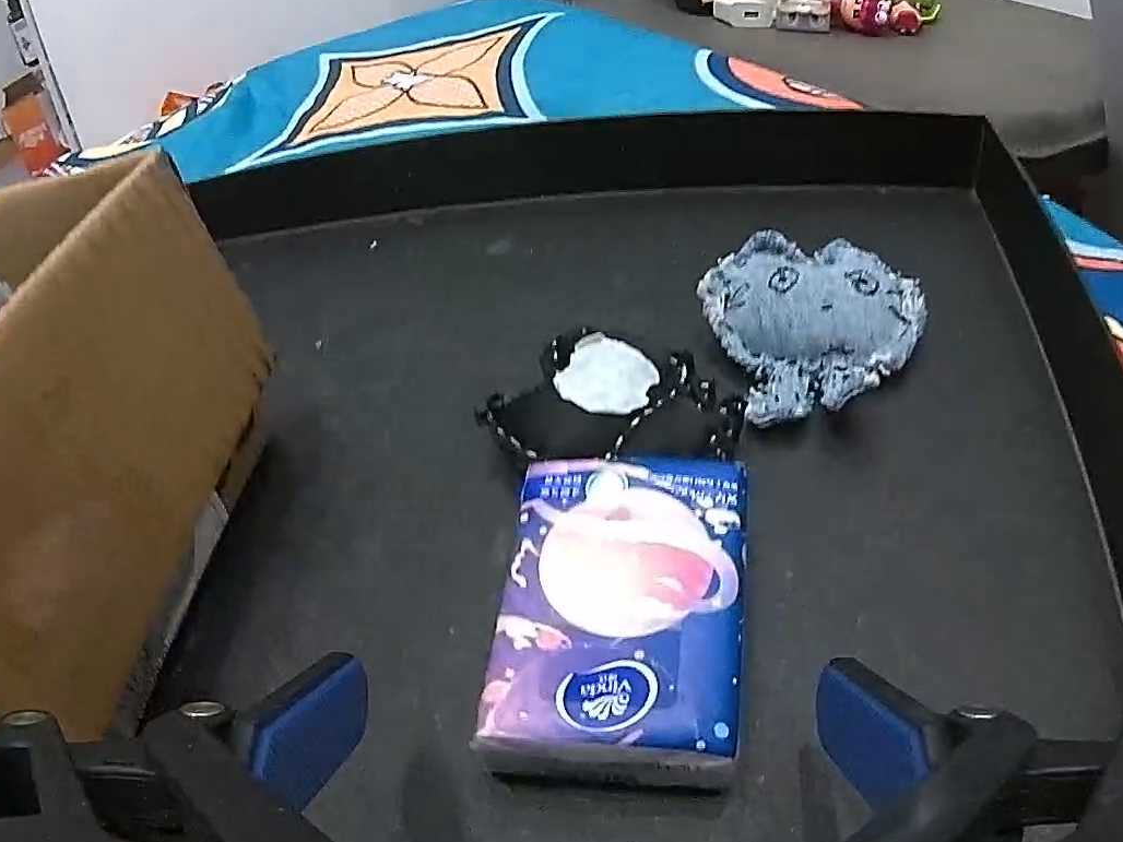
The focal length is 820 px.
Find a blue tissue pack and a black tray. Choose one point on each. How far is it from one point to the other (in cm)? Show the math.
Blue tissue pack: at (617, 633), depth ≈ 15.7 cm
Black tray: at (981, 534), depth ≈ 18.6 cm
Difference across the image ≈ 9.3 cm
Depth difference = 18.6 − 15.7 = 2.9 cm
Straight-line distance = √(difference across the image² + depth difference²) = √(9.3² + 2.9²) = 9.7 cm
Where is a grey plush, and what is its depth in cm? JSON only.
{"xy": [817, 328], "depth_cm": 21.9}
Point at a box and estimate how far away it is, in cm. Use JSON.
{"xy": [4, 565], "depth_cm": 12.6}
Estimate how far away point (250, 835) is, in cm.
6.3
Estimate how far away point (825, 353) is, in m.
0.220
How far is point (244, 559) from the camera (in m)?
0.211
